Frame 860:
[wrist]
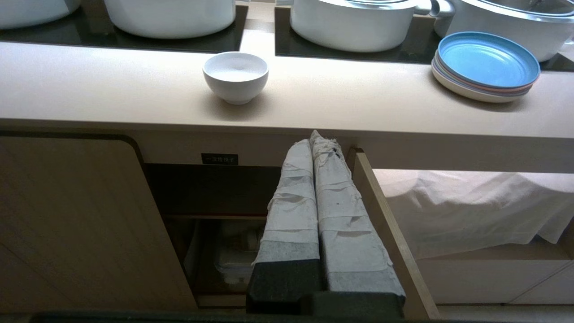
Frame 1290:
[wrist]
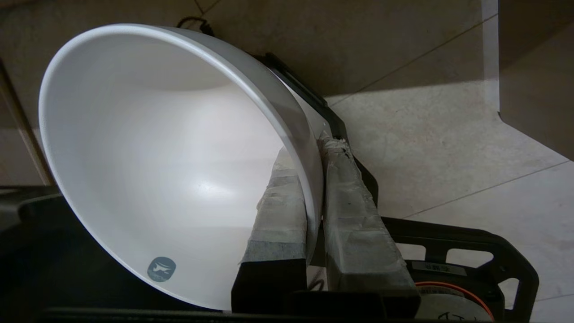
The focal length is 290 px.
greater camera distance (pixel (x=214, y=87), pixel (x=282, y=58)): pixel (x=282, y=58)
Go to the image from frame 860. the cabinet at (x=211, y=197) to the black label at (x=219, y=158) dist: 40.1 centimetres
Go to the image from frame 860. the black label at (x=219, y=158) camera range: 55.4 centimetres
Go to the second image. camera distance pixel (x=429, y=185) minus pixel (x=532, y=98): 26.6 centimetres
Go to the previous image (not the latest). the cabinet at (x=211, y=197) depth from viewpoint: 92.0 centimetres
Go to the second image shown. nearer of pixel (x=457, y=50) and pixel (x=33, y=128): pixel (x=457, y=50)
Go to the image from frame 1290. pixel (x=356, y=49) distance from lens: 62.6 centimetres
